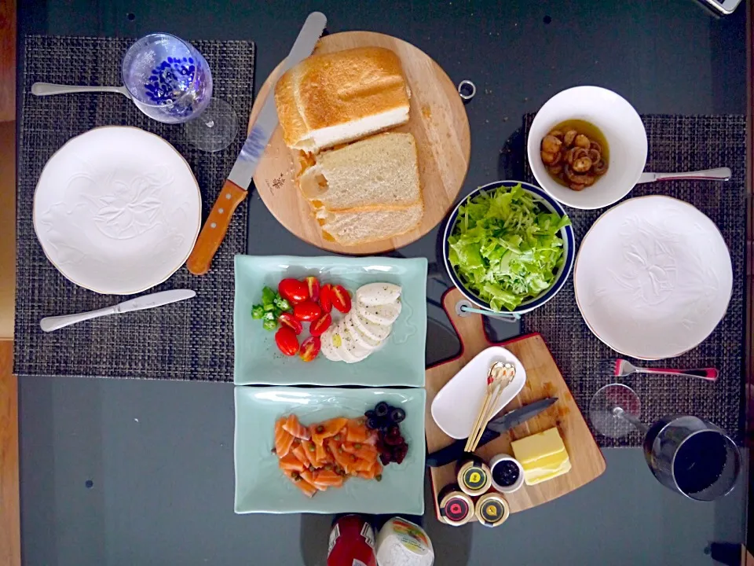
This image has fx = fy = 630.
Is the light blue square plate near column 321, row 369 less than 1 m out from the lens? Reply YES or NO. YES.
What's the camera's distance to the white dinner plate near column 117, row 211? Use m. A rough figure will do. Roughly 0.80 m.
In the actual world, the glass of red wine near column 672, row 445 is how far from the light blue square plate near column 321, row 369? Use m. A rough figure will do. Roughly 0.44 m.
